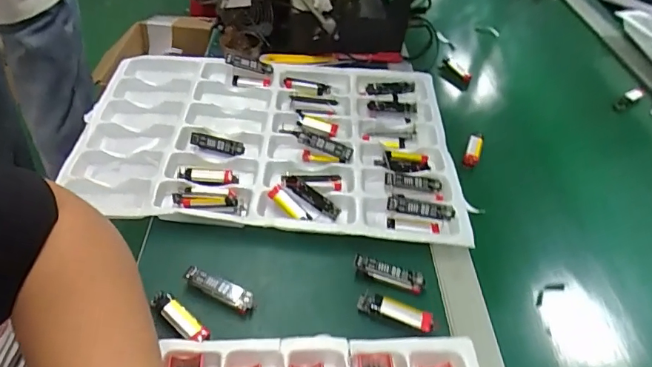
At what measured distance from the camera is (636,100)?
2.588ft

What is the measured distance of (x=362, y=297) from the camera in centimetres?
44.0

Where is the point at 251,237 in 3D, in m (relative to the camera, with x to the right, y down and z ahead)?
(-0.078, 0.056, 0.486)

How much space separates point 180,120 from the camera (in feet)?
1.92

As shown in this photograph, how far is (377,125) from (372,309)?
28.9 cm

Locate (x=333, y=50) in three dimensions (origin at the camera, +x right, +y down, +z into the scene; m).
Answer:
(0.013, -0.223, 0.781)

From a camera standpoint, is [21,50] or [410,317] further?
[21,50]

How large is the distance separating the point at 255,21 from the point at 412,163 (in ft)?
1.30

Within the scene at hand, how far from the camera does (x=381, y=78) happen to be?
0.70 m

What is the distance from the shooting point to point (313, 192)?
51.9 cm

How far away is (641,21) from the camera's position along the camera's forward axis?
37.38 inches

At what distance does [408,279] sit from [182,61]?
46.1cm

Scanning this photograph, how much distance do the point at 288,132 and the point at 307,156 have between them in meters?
0.05

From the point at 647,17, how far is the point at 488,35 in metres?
0.31

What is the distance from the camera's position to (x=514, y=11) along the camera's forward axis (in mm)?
1135

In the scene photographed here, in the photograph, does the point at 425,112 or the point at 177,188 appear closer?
the point at 177,188

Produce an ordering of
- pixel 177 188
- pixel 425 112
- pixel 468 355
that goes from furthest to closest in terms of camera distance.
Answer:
pixel 425 112 → pixel 177 188 → pixel 468 355

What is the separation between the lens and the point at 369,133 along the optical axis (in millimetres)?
624

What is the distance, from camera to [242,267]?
0.46 metres

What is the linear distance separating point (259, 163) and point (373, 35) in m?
0.37

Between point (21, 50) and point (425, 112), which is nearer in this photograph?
point (425, 112)

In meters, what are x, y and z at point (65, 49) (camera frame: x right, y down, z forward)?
(-0.499, -0.257, 0.868)

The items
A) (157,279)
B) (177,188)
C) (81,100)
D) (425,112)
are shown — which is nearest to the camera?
(157,279)
